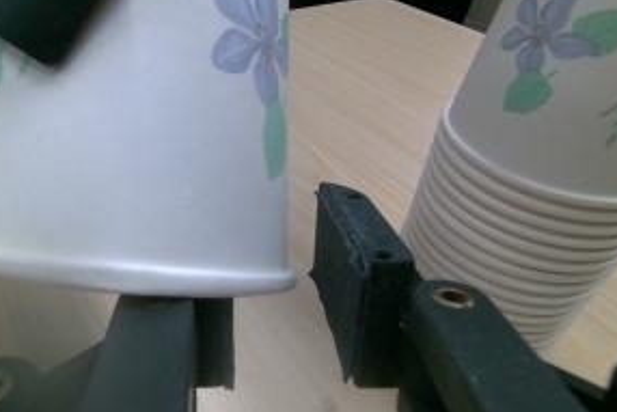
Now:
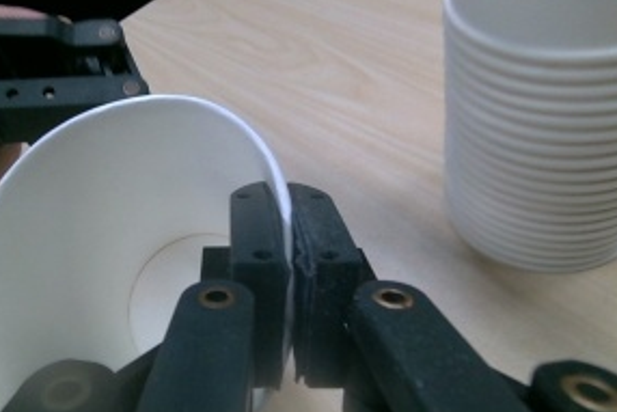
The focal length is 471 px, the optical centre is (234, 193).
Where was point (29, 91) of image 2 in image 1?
moved
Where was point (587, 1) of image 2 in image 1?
[570, 148]
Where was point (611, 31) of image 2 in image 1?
[580, 178]
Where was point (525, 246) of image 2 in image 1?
hidden
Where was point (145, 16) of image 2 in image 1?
hidden
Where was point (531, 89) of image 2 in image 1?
[504, 208]
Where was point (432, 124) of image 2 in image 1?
hidden
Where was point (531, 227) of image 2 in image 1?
hidden
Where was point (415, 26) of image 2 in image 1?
[373, 139]
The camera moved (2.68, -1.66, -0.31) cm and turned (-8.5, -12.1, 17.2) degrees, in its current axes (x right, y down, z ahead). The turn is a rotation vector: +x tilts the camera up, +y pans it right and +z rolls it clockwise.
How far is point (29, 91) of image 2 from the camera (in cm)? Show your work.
Same point in image 1: it moved, so can't triangulate
Estimated depth: about 13.3 cm
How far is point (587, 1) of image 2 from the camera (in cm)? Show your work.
Same point in image 1: (570, 148)
Lens distortion: small
With the camera's turn undone = (570, 148) rotated by (8.5, 12.1, -17.2) degrees = (721, -82)
Shift in x = 721 - 587 = 134 px
Pixels from centre = 721 - 234 = 487 px
Depth = (focal length * move right - pixels from centre * move ahead) / shift = (471 * 2.68 - 487 * (-0.31)) / 134 = (1262.28 - (-150.97)) / 134 = 1413.25 / 134 = 10.5 cm
